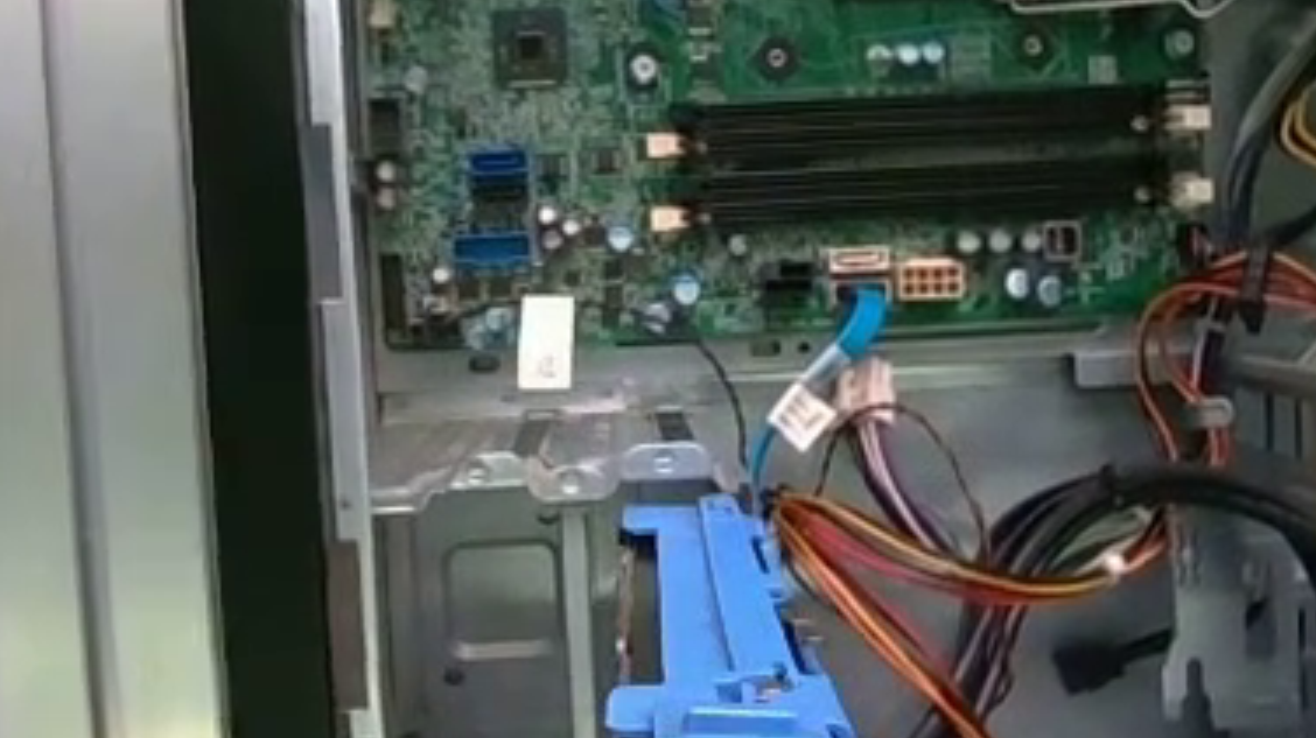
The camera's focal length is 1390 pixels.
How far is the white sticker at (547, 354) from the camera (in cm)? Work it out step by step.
True size ≈ 2.4 cm
Edge pixels: (547, 295), (547, 389)
Size in the image = 389 − 295 = 94 px
Depth = focal length × true size / size in the image = 1390 × 2.4 / 94 = 35.5 cm
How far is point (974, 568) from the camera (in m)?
0.349
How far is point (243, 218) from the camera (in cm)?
24.7
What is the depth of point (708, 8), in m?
0.401
